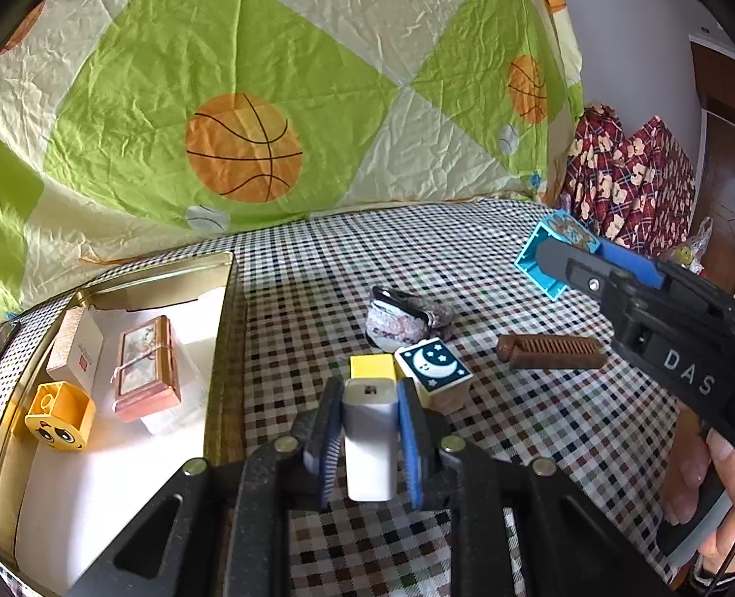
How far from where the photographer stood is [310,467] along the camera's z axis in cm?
7.1

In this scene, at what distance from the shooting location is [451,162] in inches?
18.75

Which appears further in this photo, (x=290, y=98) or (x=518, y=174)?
(x=518, y=174)

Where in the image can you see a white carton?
(77,351)

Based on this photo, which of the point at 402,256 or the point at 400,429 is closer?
the point at 400,429

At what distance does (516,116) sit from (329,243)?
18.23 inches

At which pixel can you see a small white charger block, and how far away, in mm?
[370,442], 106 mm

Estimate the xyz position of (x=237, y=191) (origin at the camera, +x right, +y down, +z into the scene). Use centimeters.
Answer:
(-17.4, -14.4, 36.1)

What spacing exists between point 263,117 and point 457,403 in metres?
0.384

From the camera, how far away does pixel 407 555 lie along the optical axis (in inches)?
3.99

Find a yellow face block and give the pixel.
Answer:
(59, 417)

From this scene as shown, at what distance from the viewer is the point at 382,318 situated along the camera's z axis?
21.2 centimetres

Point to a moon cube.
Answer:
(432, 368)

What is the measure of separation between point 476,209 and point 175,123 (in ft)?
1.627

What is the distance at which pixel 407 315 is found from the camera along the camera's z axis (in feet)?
0.680

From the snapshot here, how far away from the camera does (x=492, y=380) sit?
0.637 ft

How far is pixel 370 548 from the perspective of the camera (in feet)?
0.345

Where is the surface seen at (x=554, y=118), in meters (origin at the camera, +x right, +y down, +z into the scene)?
(0.460, -0.450, 0.539)

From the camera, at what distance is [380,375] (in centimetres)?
16.5

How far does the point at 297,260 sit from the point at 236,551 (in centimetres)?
32.6

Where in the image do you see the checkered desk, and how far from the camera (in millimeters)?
(526, 442), 150 millimeters

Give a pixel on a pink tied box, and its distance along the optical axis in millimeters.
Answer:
(146,368), 135 millimeters

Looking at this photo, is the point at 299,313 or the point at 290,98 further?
the point at 290,98
